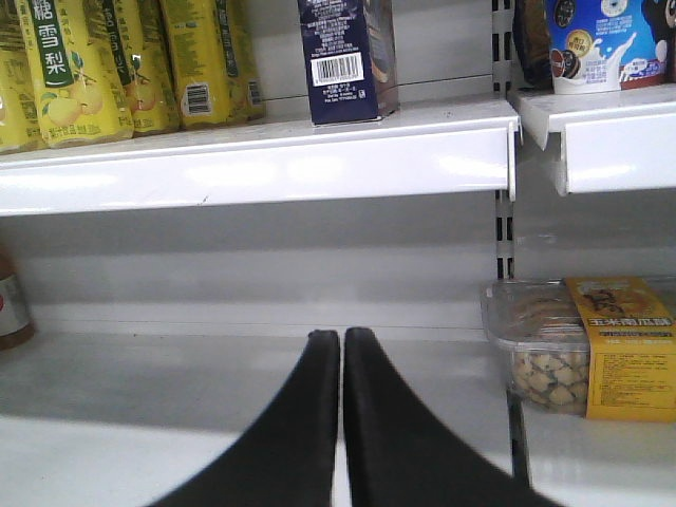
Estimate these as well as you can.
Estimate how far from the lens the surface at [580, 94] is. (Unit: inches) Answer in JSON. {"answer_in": 12.9}
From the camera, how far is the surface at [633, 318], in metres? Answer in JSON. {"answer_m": 0.463}
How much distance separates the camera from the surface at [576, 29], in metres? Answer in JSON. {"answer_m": 0.323}
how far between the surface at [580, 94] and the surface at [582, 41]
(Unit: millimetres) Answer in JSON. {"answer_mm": 32}
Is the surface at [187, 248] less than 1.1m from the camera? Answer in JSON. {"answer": true}
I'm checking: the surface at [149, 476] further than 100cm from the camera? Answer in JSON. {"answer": false}
